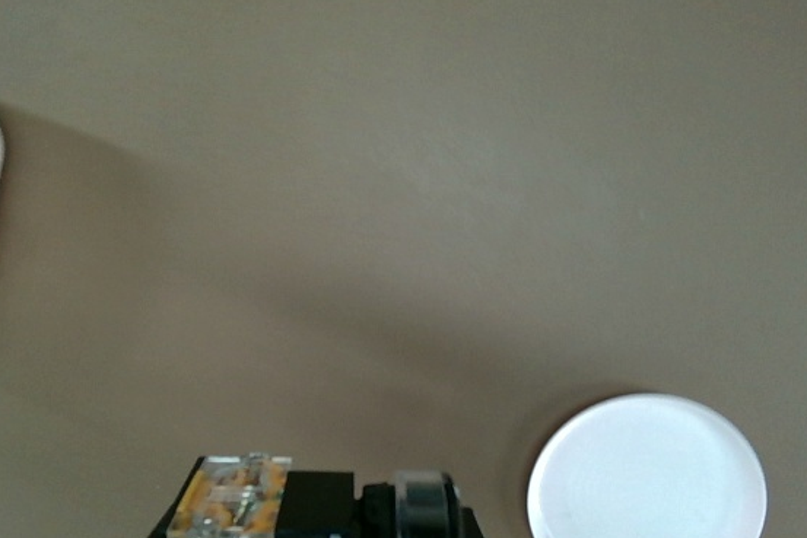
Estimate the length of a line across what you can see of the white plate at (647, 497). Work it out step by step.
Real span ≈ 18.6 cm
Opposite edges: (529, 484), (765, 513)
Span in the image = √((765 − 529)² + (513 − 484)²) = 238 px
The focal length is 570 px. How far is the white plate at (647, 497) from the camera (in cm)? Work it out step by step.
Distance from the camera = focal length × real span ÷ span in the image = 570 × 18.6 ÷ 238 = 44.5 cm
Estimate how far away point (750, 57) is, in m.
0.410
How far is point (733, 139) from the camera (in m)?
0.420
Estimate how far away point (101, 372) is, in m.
0.521
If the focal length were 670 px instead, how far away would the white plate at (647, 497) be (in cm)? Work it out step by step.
Distance from the camera = focal length × real span ÷ span in the image = 670 × 18.6 ÷ 238 = 52.4 cm
